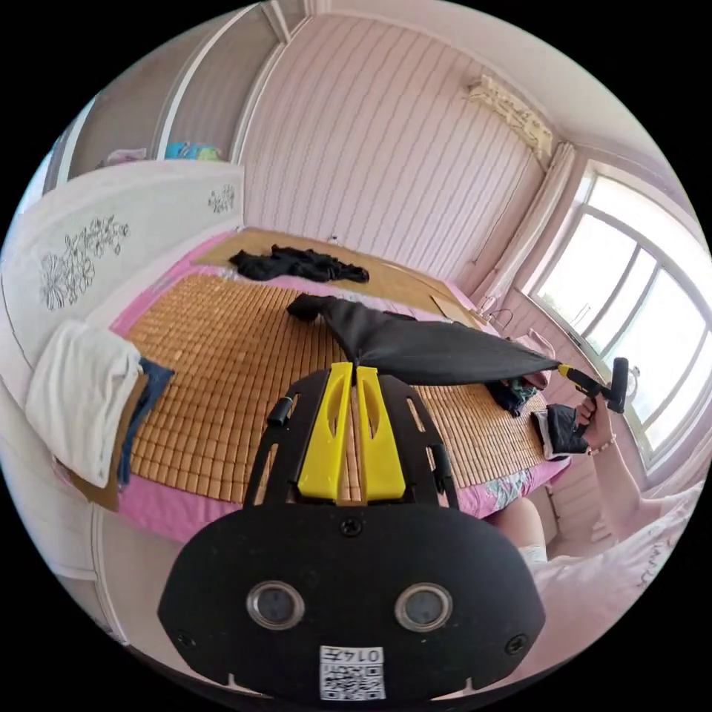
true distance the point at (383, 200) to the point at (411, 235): 0.43m
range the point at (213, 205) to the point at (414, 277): 1.90m
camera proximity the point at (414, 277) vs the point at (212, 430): the point at (212, 430)
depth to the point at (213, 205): 1.04m
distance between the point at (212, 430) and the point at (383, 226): 1.98m
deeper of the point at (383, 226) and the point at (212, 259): the point at (383, 226)
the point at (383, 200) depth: 1.48m
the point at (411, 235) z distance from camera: 1.73m
